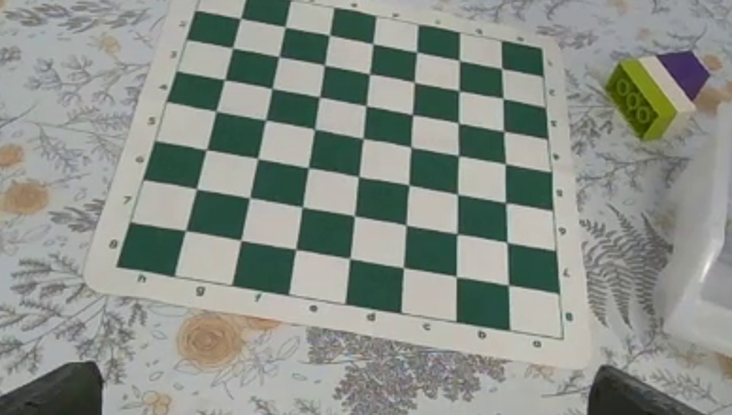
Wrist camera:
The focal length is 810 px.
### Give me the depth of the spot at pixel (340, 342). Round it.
approximately 51 centimetres

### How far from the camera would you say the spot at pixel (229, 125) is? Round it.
approximately 60 centimetres

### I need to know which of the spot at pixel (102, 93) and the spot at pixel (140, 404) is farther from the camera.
the spot at pixel (102, 93)

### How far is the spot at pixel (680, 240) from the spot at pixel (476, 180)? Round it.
approximately 15 centimetres

